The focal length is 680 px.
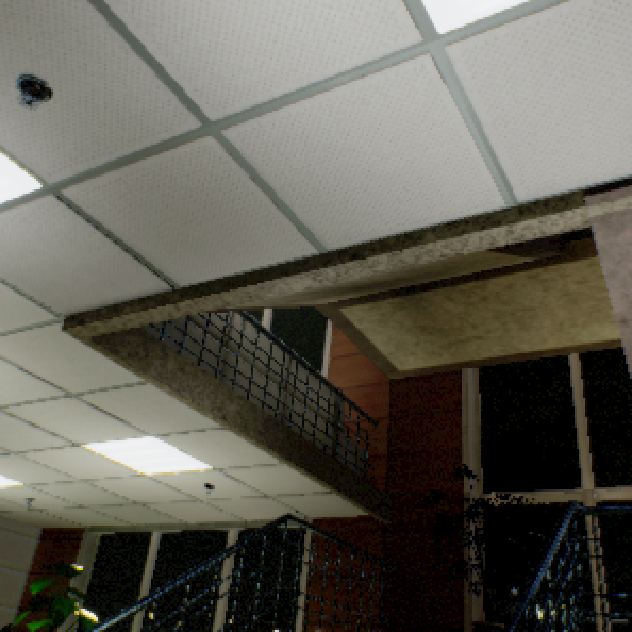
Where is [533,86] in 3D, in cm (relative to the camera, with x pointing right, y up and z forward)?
(81, 86, 251)

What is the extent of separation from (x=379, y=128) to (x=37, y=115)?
1.47m

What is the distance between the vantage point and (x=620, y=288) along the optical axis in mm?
3098

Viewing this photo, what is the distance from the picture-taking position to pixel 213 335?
637cm

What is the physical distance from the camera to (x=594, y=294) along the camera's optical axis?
684 centimetres

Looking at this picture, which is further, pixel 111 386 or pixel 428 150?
pixel 111 386

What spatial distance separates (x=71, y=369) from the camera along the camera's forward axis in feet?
17.3

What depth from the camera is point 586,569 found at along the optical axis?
7.00 metres

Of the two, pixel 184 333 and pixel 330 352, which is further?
pixel 330 352

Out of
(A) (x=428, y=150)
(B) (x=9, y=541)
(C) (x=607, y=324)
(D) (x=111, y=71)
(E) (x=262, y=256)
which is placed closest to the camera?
(D) (x=111, y=71)

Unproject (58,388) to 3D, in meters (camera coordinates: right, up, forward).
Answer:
(-2.13, -0.59, 5.67)

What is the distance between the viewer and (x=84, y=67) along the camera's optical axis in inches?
104

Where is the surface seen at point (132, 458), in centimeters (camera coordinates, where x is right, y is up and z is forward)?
(-191, -147, 719)

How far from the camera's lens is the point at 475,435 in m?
8.26

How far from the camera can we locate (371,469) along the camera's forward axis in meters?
8.58

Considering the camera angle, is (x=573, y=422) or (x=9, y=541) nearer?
(x=573, y=422)

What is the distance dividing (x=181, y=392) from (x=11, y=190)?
231 cm

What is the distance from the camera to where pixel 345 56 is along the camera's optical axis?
247 centimetres

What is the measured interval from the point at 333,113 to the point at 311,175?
39cm

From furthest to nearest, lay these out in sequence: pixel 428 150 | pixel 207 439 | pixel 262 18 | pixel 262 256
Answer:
pixel 207 439
pixel 262 256
pixel 428 150
pixel 262 18

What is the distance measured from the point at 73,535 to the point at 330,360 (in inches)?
193

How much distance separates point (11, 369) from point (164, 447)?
6.11ft

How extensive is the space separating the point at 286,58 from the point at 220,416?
3673 mm
